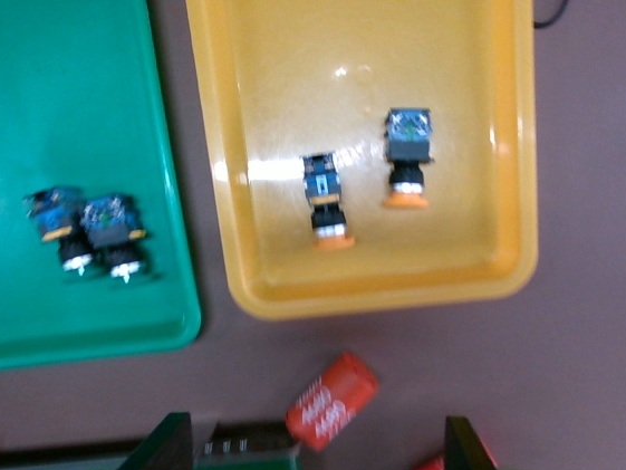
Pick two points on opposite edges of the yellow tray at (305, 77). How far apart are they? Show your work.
Actual size ≈ 26.4 cm
Edge pixels: (210, 160), (535, 152)
Size in the image = √((535 - 210)² + (160 - 152)²) = 325 px
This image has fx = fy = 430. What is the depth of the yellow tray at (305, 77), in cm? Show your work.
Distance from the camera = focal length · actual size / size in the image = 430 · 26.4 / 325 = 34.9 cm
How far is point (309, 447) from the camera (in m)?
0.427
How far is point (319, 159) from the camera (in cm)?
35.4
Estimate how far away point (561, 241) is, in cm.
39.6
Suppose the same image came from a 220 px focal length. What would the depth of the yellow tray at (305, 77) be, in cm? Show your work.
Distance from the camera = focal length · actual size / size in the image = 220 · 26.4 / 325 = 17.9 cm
